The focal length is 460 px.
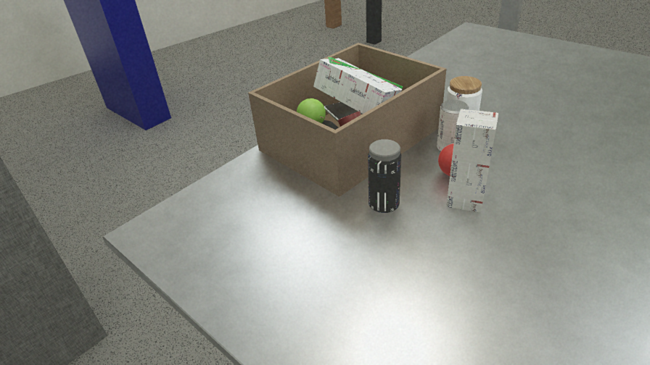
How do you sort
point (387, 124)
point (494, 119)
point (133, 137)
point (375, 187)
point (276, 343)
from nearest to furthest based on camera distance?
point (276, 343)
point (494, 119)
point (375, 187)
point (387, 124)
point (133, 137)

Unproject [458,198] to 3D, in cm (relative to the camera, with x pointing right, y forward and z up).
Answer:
(28.2, 97.8, -3.3)

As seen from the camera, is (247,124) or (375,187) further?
(247,124)

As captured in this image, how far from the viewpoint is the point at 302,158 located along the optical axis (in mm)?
1093

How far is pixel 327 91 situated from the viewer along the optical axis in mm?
1156

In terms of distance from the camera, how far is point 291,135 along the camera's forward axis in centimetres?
107.9

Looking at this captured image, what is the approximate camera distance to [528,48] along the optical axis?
164.0 cm

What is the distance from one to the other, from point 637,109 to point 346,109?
804mm

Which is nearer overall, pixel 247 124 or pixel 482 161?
pixel 482 161

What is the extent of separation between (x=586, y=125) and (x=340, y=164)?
69.9 cm

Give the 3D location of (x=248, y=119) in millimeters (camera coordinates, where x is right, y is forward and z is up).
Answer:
(-469, 2832, 385)

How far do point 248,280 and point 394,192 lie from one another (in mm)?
346

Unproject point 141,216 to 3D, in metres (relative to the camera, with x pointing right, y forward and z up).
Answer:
(-0.418, 1.050, -0.077)

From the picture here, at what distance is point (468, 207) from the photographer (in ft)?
3.225

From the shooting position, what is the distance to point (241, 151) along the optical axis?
255.2 cm

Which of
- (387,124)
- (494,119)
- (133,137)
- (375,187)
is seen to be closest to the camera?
(494,119)

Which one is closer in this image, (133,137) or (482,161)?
(482,161)

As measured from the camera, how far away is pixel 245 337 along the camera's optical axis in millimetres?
777

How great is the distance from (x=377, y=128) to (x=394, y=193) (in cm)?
17.2

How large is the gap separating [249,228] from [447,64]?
3.198 feet

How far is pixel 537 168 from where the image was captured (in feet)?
3.574

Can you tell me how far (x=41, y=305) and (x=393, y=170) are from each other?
1185 mm

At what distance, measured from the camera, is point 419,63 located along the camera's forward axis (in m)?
1.203
